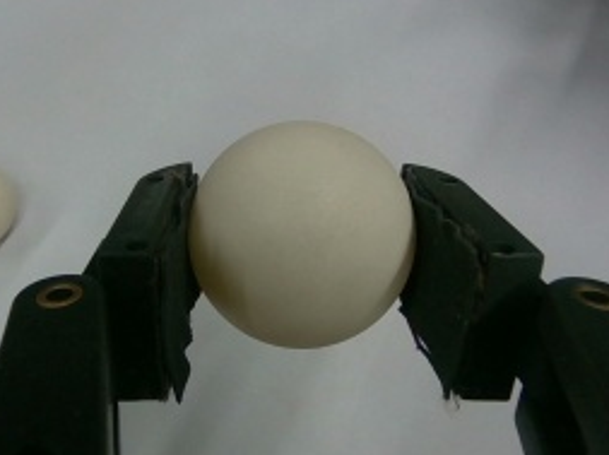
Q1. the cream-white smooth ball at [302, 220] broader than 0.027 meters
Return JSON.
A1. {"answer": true}

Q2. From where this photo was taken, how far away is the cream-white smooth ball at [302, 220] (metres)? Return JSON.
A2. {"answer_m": 0.082}

